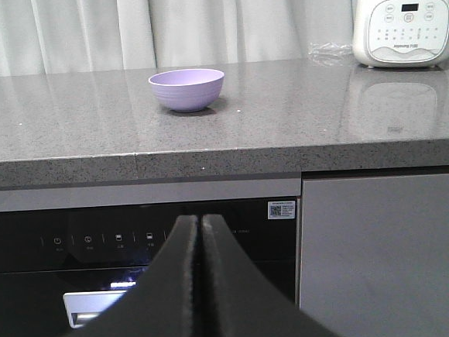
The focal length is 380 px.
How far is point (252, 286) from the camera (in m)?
0.08
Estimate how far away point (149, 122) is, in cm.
62.7
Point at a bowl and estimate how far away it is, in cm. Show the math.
Location: (184, 90)
Endpoints: (152, 90), (221, 90)
Size in the image = 221 - 152 = 69 px
Actual size ≈ 11.4 cm
Depth = focal length * actual size / size in the image = 380 * 11.4 / 69 = 62.8 cm
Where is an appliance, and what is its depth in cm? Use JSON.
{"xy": [401, 20], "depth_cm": 78.5}
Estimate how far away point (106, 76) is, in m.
1.03
